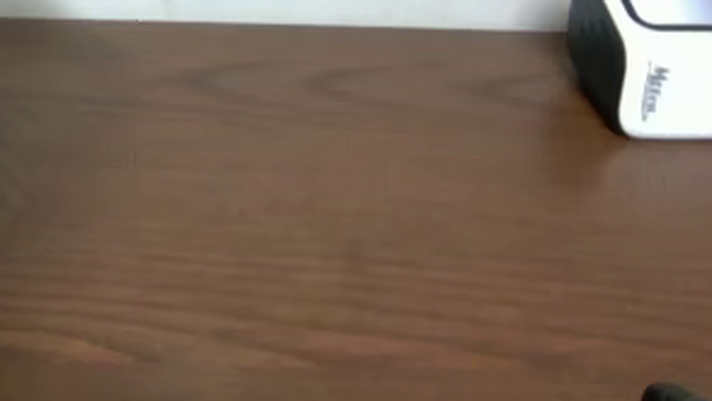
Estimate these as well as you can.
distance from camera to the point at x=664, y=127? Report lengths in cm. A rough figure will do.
About 50 cm.
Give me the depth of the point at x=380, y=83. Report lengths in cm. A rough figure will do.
About 54 cm.
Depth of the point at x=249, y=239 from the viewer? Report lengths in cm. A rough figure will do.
About 39 cm.
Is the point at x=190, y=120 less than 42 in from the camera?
Yes.
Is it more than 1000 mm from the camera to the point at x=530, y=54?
No.
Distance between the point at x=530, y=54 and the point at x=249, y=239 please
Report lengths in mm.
About 305 mm.
